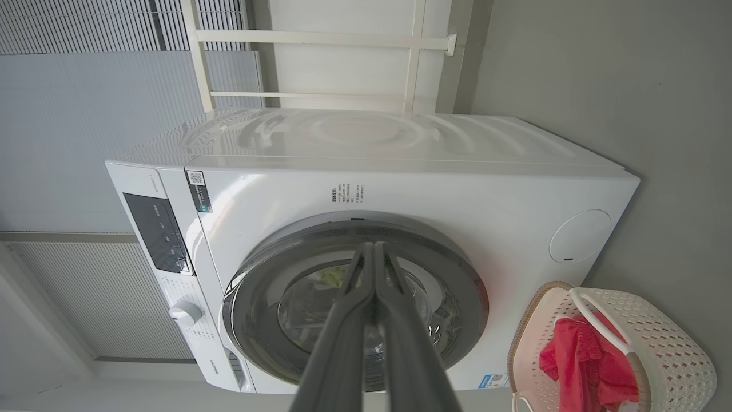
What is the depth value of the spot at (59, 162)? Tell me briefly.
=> Its depth is about 108.6 centimeters.
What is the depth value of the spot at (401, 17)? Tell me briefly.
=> Its depth is about 95.4 centimeters.
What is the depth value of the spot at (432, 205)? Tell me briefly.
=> Its depth is about 40.1 centimeters.
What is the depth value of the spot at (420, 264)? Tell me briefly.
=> Its depth is about 41.4 centimeters.
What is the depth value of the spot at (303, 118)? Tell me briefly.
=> Its depth is about 59.9 centimeters.
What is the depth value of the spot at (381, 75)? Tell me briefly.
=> Its depth is about 101.6 centimeters.
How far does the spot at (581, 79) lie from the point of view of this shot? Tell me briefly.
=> 51.1 centimeters, roughly.
